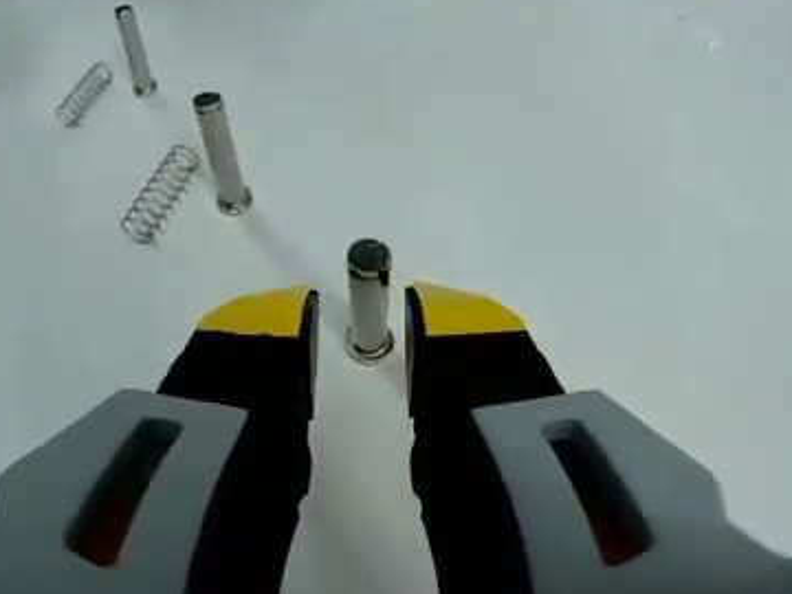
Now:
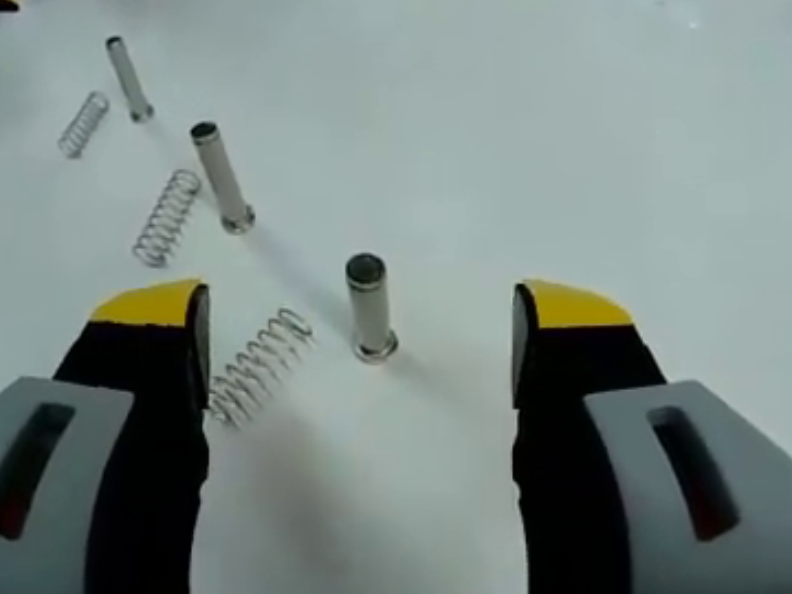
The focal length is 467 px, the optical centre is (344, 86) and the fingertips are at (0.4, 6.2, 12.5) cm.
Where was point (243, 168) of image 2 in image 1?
[244, 148]
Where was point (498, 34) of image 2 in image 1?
[516, 38]
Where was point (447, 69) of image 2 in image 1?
[462, 68]
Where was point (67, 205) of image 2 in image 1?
[63, 174]
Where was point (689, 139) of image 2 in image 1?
[703, 157]
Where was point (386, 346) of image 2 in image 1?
[381, 346]
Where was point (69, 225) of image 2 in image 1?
[59, 193]
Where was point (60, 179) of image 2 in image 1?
[59, 147]
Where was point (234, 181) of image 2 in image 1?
[234, 160]
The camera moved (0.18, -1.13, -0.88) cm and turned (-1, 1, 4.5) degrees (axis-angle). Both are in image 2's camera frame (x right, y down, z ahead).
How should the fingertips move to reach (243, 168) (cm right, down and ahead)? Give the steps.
In image 1: (244, 148)
Lens distortion: small
Without the rotation = (244, 148) rotated by (1, -1, -4.5) degrees = (241, 148)
Disparity in y = 148 - 168 = -20 px
Pixels from centre = 148 - 86 = 62 px
Depth = (focal length * move down - pixels from centre * move ahead) / disparity = (467 * (-1.13) - 62 * (-0.88)) / (-20) = (-527.71 - (-54.56)) / (-20) = -473.15 / (-20) = 23.7 cm
Right of the camera ~ -5.3 cm
Down from the camera ~ 4.2 cm
Offset = (right, down, depth) - fingertips = (-5.3, 4.2, 23.7) - (0.4, 6.2, 12.5) = (-5.7, -2.0, 11.2) cm
Would the fingertips close on that exact spot? no
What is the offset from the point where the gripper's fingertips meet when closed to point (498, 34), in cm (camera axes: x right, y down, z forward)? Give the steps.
In image 1: (516, 38)
Lens distortion: small
Without the rotation = (516, 38) rotated by (1, -1, -4.5) degrees = (503, 17)
Disparity in y = 17 - 34 = -17 px
Pixels from centre = 17 - 86 = -69 px
Depth = (focal length * move down - pixels from centre * move ahead) / disparity = (467 * (-1.13) - (-69) * (-0.88)) / (-17) = (-527.71 - 60.72) / (-17) = -588.43 / (-17) = 34.6 cm
Right of the camera ~ 11.9 cm
Down from the camera ~ -4.1 cm
Offset = (right, down, depth) - fingertips = (11.9, -4.1, 34.6) - (0.4, 6.2, 12.5) = (11.5, -10.3, 22.1) cm
Would the fingertips close on that exact spot? no
